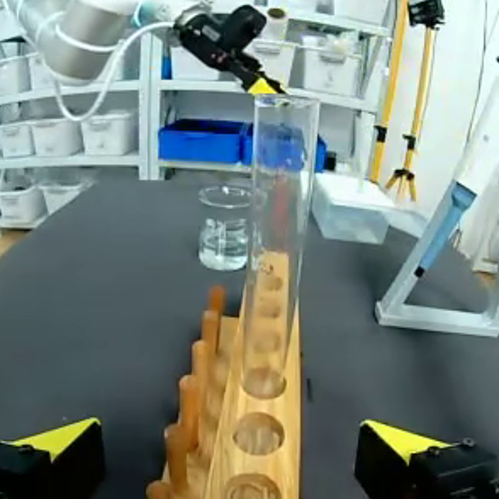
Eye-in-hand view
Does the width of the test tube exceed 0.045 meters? No
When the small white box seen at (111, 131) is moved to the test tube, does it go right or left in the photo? Right
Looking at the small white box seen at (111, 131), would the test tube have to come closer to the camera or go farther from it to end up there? Farther
